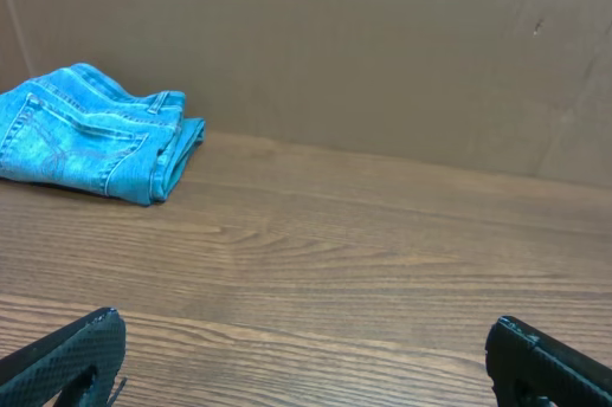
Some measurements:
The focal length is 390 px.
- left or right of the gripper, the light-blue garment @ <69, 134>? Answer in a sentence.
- Horizontally, the light-blue garment @ <69, 134> is offset from the gripper to the left.
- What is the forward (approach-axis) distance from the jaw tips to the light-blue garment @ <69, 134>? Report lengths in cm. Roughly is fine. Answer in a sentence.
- The axial distance from the jaws to the light-blue garment @ <69, 134> is 35cm.
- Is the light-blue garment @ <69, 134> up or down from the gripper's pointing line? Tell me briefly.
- Go down.
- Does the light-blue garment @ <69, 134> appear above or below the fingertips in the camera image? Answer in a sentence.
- In the camera image, the light-blue garment @ <69, 134> is above the fingertips.
